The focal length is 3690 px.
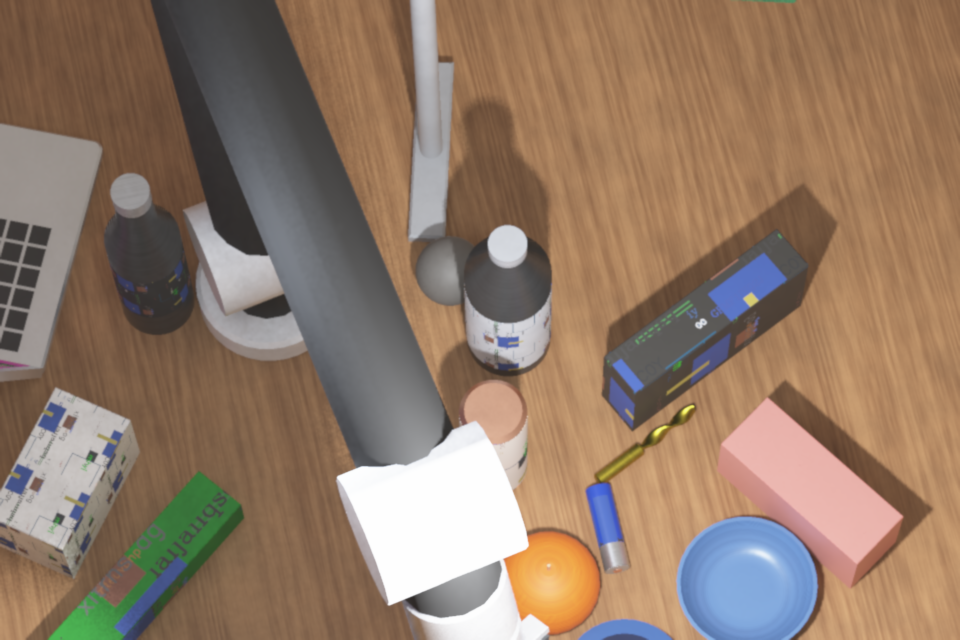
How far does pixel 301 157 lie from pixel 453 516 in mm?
263

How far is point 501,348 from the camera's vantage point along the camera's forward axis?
2944 millimetres

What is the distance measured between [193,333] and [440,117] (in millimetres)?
269

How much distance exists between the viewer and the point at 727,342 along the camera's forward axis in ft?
9.717

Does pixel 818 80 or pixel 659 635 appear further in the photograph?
pixel 818 80

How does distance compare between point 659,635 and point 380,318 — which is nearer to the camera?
point 380,318

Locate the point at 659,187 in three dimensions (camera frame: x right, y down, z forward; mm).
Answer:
(149, -110, 3063)

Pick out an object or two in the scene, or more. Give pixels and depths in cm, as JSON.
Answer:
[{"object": "bottle", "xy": [147, 259], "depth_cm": 288.1}, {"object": "battery", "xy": [607, 528], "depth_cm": 293.6}]

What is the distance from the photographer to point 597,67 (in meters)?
3.103

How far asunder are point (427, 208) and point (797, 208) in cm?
30.6

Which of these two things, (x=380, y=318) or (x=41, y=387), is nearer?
(x=380, y=318)

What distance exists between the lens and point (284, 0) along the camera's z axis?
3.128 meters

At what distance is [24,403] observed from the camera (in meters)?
3.001

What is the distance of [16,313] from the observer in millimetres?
3015

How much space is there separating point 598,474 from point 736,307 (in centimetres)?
17.6

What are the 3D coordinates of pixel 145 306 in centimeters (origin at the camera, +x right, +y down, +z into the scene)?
(-26.8, -1.1, 296.0)

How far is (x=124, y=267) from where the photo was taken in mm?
2891

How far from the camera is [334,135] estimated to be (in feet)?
10.115
